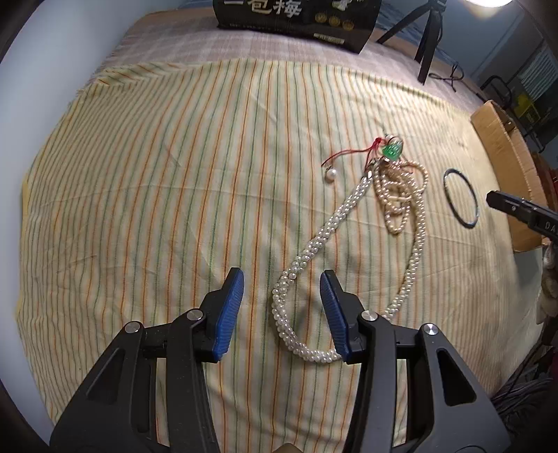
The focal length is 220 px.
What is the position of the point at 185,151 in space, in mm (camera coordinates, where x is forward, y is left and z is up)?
(149, 72, 53)

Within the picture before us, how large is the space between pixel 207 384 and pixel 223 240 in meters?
0.102

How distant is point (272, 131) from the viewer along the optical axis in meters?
0.165

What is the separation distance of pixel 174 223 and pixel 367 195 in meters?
0.146

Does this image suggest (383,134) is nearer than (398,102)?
Yes

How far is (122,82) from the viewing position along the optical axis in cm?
16.5

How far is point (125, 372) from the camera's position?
38 mm

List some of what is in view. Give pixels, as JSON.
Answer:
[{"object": "tangled small pearl strings", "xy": [401, 195]}, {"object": "twisted pearl rope", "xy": [302, 258]}]

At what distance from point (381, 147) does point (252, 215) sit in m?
0.136

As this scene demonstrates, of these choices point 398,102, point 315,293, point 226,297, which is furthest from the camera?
point 398,102

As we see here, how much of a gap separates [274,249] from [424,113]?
0.874ft

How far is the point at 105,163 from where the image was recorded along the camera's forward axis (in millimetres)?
136

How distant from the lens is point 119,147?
14.2cm

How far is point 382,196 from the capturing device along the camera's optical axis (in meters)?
0.161

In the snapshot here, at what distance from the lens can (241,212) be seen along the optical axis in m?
0.142

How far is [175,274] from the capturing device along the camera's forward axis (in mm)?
125

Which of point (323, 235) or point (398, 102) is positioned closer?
point (323, 235)

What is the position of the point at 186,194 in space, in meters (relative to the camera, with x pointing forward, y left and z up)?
(0.140, 0.065, 0.017)
